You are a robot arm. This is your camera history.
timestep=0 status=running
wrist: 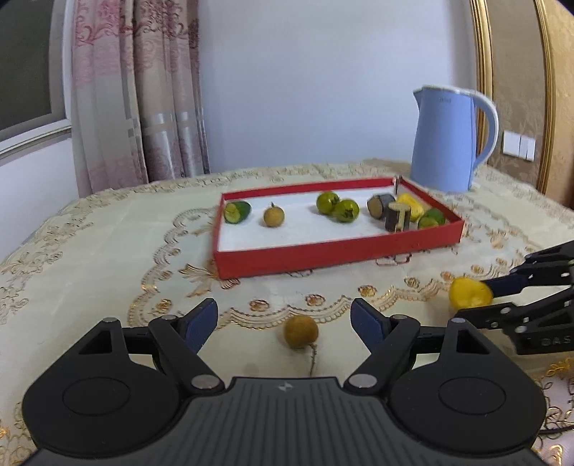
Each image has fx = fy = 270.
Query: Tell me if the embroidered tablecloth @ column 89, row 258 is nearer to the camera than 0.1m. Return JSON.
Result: {"result": false}
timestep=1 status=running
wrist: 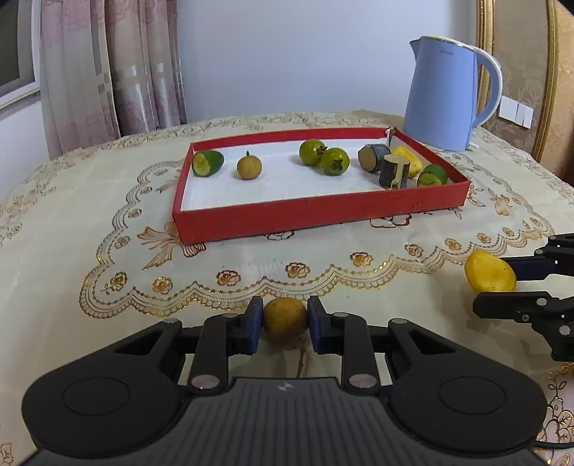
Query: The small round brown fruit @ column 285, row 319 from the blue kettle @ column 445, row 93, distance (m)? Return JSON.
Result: {"result_m": 0.512}
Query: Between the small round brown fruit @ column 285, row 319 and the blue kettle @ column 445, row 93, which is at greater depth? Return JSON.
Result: {"result": "blue kettle"}
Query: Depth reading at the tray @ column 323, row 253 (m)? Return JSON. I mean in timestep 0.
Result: {"result_m": 0.279}
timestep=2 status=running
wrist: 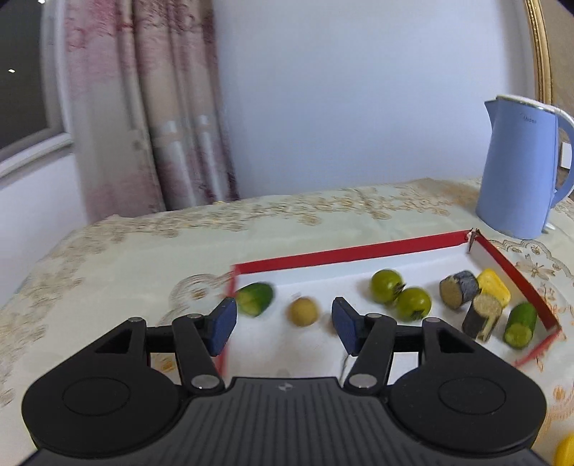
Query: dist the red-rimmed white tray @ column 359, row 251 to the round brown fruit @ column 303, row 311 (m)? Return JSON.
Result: {"result_m": 0.107}
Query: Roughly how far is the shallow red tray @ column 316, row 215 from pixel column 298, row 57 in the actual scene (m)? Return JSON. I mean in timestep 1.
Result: {"result_m": 1.051}
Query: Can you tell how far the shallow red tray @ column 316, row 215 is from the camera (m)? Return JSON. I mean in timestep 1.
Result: {"result_m": 0.232}
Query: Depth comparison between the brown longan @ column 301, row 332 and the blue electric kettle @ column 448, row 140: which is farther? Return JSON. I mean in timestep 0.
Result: {"result": "blue electric kettle"}
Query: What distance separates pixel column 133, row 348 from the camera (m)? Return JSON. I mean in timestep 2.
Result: {"result_m": 0.072}
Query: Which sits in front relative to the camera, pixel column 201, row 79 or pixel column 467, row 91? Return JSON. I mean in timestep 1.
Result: {"result": "pixel column 467, row 91"}
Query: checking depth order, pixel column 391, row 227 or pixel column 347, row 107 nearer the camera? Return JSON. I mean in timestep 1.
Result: {"result": "pixel column 391, row 227"}
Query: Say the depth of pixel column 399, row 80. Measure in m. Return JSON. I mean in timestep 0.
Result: {"result_m": 0.929}
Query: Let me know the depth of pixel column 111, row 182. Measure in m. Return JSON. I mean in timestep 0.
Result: {"result_m": 0.746}
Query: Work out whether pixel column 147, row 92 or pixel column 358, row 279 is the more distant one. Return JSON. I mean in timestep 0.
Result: {"result": "pixel column 147, row 92"}
